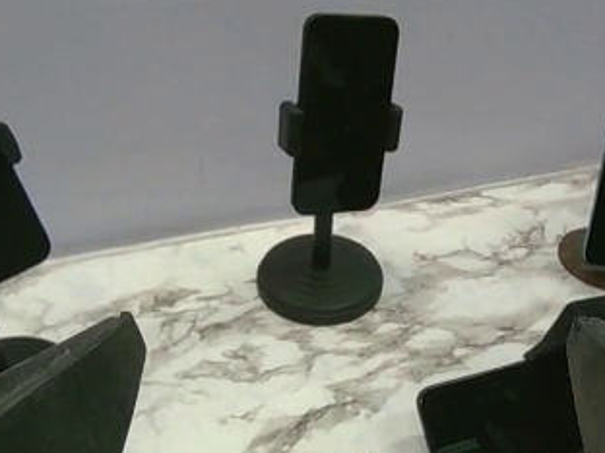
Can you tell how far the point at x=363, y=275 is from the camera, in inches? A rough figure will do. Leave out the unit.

26

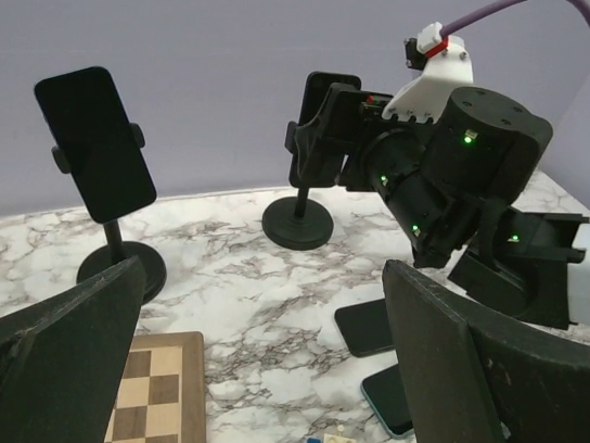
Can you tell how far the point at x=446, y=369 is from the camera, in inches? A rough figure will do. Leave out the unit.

4

